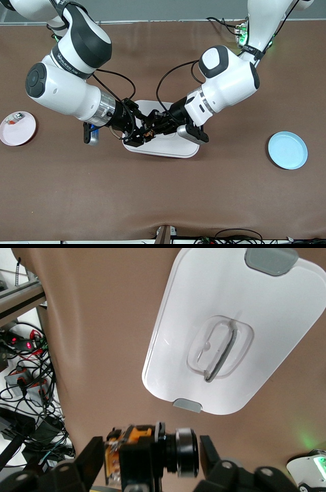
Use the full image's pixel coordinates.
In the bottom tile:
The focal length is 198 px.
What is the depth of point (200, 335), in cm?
33.7
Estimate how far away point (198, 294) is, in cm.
29.5
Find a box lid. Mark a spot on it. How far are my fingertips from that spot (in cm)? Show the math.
Where the fingertips would meet: pixel (151, 442), depth ≈ 16.4 cm
Box lid: pixel (178, 339), depth ≈ 34.7 cm
Forward = object depth - fingertip depth = 34.7 - 16.4 = 18.3 cm
Right of the fingertips ≈ 3.6 cm
Down from the fingertips ≈ -11.4 cm
Distance = √(forward² + right² + down²) = √(18.3² + 3.6² + (-11.4)²) = 21.9 cm
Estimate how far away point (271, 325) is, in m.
0.311
